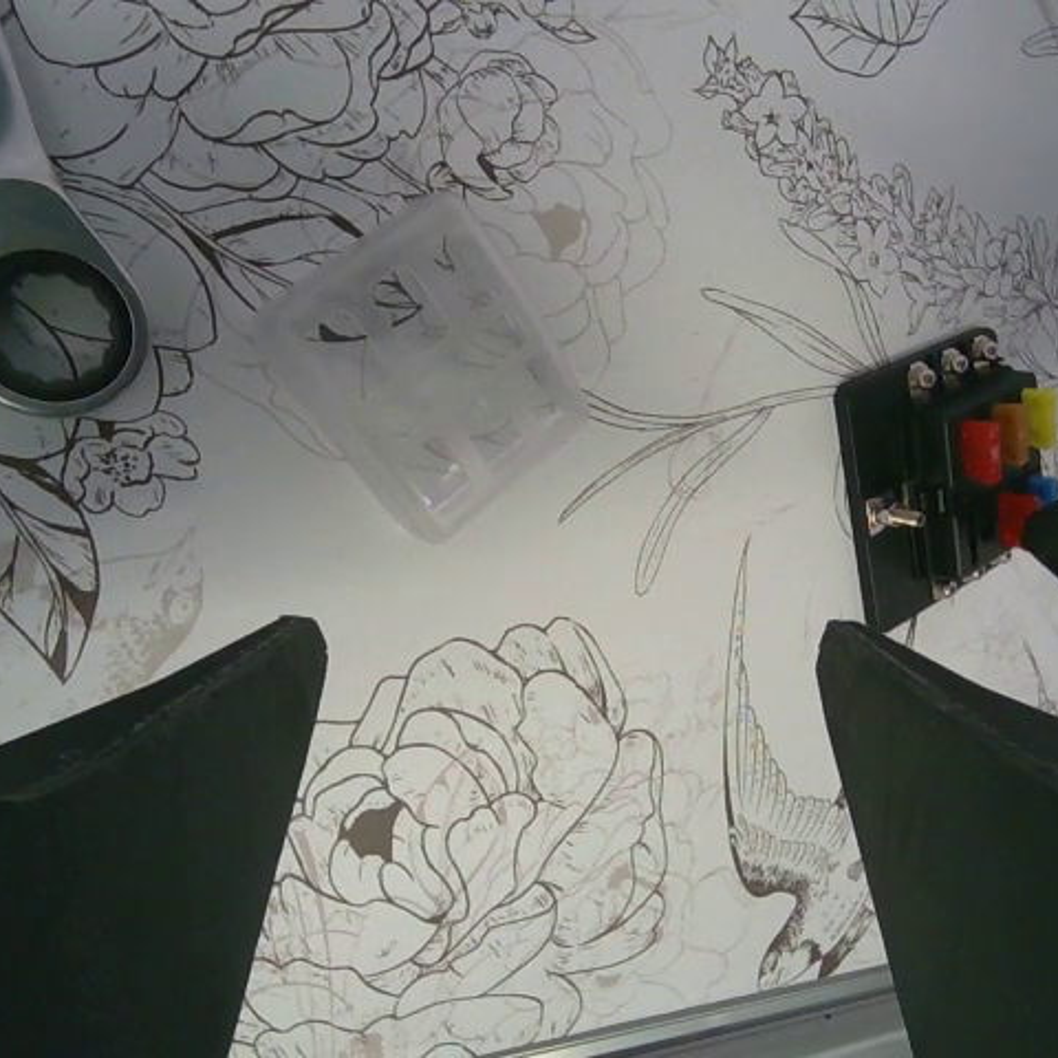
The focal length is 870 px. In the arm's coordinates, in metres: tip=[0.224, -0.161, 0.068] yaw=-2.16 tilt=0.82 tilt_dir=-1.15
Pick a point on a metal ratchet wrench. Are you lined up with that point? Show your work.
Metal ratchet wrench: pixel (14, 225)
Spot straight below the gripper: (414, 559)
Gap right in the picture: about -0.073 m
Gap up in the picture: about 0.070 m
Picture right, in the arm's axes = (cos(yaw), sin(yaw)) = (cos(-2.16), sin(-2.16)) = (-0.556, -0.831)
Picture up, in the arm's axes = (-sin(yaw), cos(yaw)) = (0.831, -0.556)
Move = gap right * picture right + gap up * picture up = -0.073 * (-0.556, -0.831) + 0.070 * (0.831, -0.556) = (0.099, 0.022) m
Target = tip + move = (0.224, -0.161) + (0.099, 0.022) = (0.323, -0.139) m
Distance to move = sqrt(0.099^2 + 0.022^2) = 0.101 m
Lined up (within 0.02 m)? 0.101 >= 0.02, so no
